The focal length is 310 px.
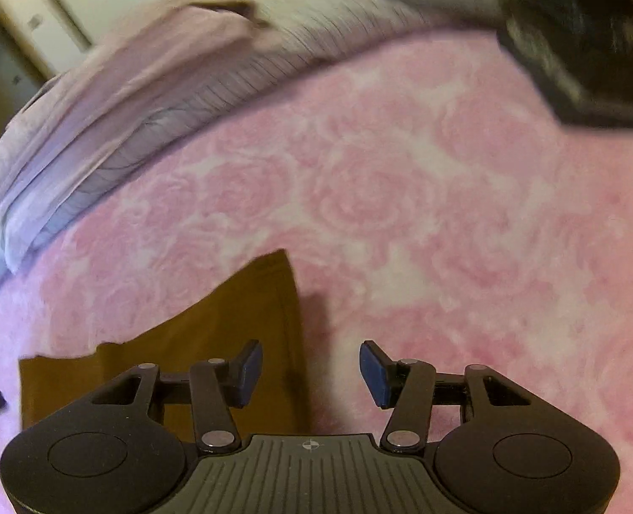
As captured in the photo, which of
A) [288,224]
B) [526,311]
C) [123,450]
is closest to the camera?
[123,450]

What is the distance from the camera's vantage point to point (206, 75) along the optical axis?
0.411 meters

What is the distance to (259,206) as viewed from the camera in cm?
36.1

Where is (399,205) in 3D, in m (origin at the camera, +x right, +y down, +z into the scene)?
(0.081, -0.051, 0.296)

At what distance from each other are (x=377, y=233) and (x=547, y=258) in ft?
0.525

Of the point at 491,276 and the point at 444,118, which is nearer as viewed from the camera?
the point at 491,276

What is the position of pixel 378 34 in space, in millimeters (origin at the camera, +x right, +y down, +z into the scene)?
(115, -394, 446)

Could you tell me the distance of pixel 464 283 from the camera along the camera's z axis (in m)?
0.232

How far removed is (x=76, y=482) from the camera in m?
0.031

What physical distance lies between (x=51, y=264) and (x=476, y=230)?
77.2cm

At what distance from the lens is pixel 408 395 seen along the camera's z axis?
0.240ft

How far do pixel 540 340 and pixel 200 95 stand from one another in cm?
53.7

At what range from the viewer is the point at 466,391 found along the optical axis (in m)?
0.077

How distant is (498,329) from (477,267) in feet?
0.189

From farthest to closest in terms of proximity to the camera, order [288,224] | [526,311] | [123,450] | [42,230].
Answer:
1. [42,230]
2. [288,224]
3. [526,311]
4. [123,450]

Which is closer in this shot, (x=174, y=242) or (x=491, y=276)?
(x=491, y=276)

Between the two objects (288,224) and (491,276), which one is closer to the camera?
(491,276)

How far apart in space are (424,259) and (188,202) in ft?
1.067

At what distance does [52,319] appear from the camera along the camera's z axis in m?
0.415

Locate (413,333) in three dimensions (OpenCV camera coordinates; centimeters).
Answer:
(7.2, 5.6, 22.1)

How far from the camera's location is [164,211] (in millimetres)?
425

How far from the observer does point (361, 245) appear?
28.7cm

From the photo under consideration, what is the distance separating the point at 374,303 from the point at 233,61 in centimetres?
41.8
